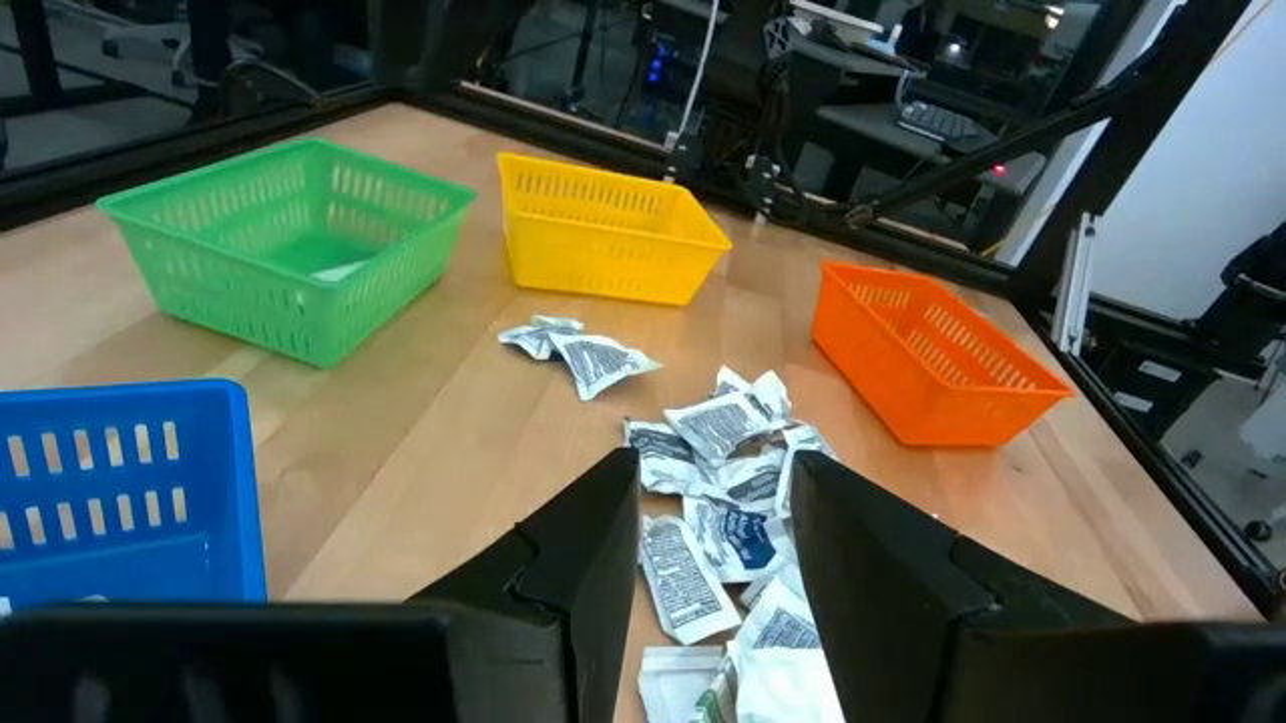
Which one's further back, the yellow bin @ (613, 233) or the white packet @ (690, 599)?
yellow bin
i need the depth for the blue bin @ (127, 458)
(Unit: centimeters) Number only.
20
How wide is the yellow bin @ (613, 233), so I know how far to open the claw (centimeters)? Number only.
14
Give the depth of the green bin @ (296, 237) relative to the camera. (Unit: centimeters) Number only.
40
